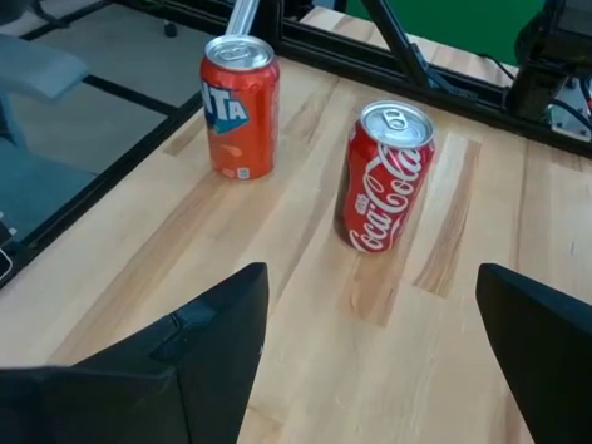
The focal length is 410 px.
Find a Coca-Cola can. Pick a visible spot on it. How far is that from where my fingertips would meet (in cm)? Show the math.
Where the fingertips would meet: at (384, 282), depth ≈ 10.9 cm
Coca-Cola can: at (388, 176), depth ≈ 29.1 cm
Forward = object depth - fingertip depth = 29.1 - 10.9 = 18.2 cm
Right of the fingertips ≈ 2.0 cm
Down from the fingertips ≈ -4.5 cm
Distance = √(forward² + right² + down²) = √(18.2² + 2.0² + (-4.5)²) = 18.9 cm
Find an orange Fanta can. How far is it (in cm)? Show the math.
Pixel: (237, 107)
Edges: (240, 35), (240, 178)
Size in the image = 178 - 35 = 143 px
True size ≈ 12.6 cm
Depth = focal length × true size / size in the image = 410 × 12.6 / 143 = 36.1 cm
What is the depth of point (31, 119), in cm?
167.8
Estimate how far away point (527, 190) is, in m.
0.46
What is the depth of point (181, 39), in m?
2.25
